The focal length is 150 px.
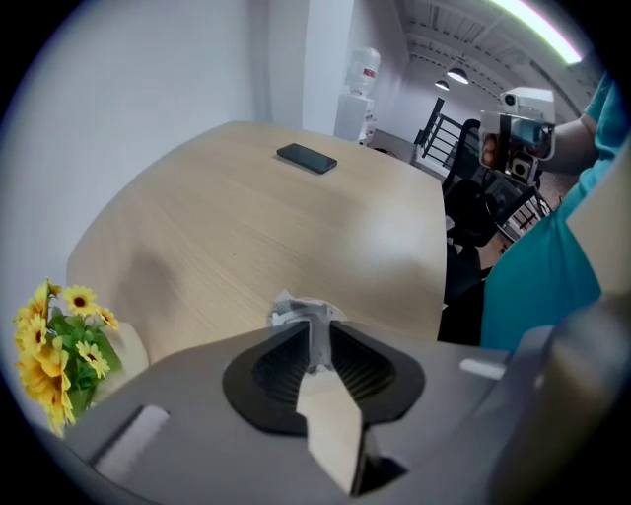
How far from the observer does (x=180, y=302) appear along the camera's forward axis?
0.157 m

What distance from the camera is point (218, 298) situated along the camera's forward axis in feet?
0.549

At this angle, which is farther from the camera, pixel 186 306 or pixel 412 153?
pixel 412 153

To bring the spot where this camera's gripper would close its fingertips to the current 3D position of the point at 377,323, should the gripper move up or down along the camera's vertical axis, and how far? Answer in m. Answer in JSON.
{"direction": "down", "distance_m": 0.036}

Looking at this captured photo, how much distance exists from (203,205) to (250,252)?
0.162 m

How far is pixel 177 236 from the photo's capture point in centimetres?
20.7

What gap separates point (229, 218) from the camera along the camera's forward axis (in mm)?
233

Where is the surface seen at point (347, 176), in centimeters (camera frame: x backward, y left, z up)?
(-32.3, -7.5, 17.7)

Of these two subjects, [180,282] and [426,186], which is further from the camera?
[426,186]

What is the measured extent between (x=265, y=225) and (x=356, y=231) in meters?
0.148

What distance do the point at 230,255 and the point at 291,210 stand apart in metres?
0.124

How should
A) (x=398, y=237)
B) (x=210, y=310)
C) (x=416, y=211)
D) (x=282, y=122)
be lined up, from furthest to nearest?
(x=282, y=122), (x=416, y=211), (x=398, y=237), (x=210, y=310)

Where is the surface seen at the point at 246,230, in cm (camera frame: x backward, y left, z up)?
(-22.4, 10.9, 3.4)

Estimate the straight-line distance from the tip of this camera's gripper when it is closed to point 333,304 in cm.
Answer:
7.0

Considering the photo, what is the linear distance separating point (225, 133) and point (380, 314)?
76.4cm

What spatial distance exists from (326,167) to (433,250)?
28.7cm

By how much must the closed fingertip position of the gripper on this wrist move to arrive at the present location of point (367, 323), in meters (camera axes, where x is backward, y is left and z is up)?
(-0.058, -0.056, -0.034)

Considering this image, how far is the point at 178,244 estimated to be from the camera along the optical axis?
200 millimetres

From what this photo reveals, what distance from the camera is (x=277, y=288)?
182mm

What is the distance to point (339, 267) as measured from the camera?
204 mm

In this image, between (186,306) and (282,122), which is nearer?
(186,306)

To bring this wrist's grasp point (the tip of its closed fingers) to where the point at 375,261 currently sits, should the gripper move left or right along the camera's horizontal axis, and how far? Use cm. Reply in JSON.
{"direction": "right", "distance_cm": 8.1}

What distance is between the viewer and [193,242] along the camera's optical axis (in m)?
0.205

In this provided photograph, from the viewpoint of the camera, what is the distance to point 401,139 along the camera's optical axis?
3.165 metres

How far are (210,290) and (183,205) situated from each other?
213 millimetres

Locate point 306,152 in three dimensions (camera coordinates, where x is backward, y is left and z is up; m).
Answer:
(-0.347, 0.025, 0.260)

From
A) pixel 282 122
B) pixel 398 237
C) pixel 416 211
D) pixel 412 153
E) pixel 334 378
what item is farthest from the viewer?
pixel 412 153
